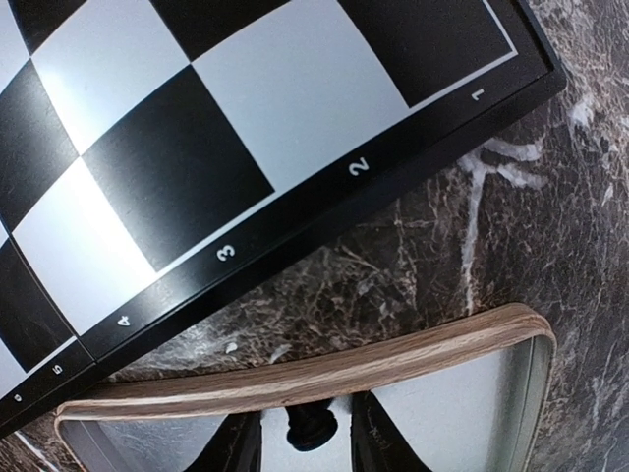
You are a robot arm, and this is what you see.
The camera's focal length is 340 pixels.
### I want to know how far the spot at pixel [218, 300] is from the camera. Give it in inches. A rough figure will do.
The camera is 3 inches from the spot at pixel [218, 300].

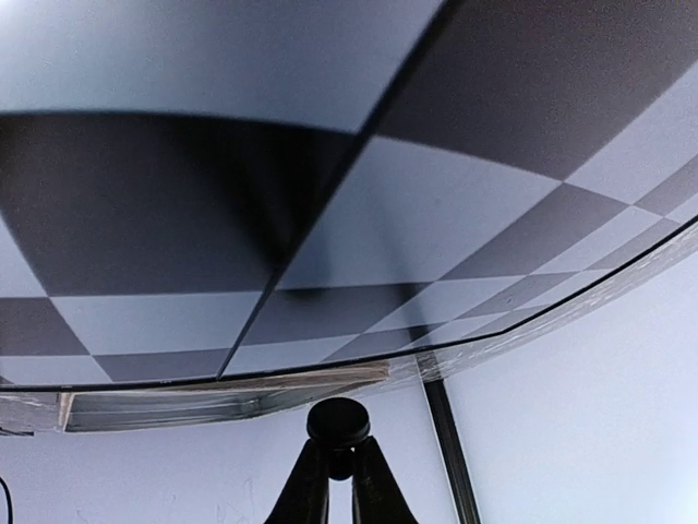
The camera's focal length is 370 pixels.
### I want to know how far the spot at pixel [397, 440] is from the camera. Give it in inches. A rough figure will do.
The camera is 26 inches from the spot at pixel [397, 440].

